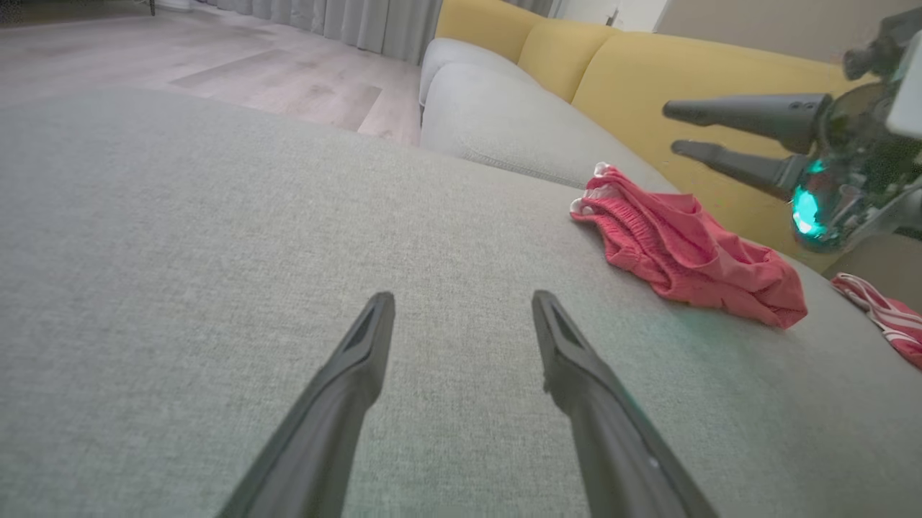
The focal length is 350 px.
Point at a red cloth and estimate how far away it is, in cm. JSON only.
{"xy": [706, 268], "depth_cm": 25.1}
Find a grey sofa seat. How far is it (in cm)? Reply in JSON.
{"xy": [498, 123], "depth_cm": 71.3}
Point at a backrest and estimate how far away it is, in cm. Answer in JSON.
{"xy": [562, 45], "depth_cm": 178.1}
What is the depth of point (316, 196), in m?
0.248
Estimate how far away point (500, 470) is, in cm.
14.6
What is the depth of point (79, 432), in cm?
11.3
